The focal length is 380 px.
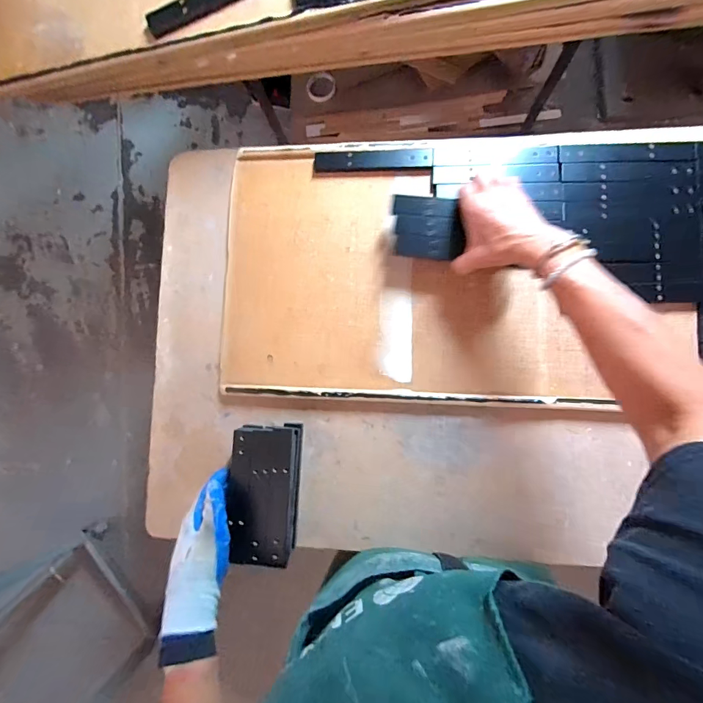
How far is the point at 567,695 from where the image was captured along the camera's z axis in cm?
17.7

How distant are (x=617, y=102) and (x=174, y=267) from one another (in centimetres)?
163.7

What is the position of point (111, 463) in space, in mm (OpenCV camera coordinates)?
(-999, 459, 1607)

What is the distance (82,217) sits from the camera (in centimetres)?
160.1

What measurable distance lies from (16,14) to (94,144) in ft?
4.263

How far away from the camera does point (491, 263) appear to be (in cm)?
46.1

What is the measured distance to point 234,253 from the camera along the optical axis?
625 mm

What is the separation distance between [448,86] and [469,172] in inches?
30.60

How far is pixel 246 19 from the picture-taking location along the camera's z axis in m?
0.509

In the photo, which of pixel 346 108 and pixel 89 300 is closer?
pixel 346 108

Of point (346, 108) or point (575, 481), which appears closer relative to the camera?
point (575, 481)

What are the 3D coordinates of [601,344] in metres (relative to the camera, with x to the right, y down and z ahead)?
(0.240, -0.008, 0.364)

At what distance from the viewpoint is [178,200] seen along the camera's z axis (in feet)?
2.130

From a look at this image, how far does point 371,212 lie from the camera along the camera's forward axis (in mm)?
597

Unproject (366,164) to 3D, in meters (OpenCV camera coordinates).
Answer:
(0.025, -0.306, 0.601)

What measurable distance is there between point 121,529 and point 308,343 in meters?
1.517

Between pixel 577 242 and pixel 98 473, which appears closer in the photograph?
pixel 577 242

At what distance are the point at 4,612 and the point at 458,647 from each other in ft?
7.073

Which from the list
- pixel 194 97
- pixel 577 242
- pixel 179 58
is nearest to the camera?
pixel 577 242

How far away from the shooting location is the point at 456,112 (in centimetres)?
116.0

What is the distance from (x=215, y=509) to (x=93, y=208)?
1634 millimetres

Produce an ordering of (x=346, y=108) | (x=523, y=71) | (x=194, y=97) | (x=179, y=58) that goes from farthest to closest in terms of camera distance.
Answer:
(x=194, y=97) > (x=346, y=108) > (x=523, y=71) > (x=179, y=58)

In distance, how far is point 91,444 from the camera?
5.306 feet
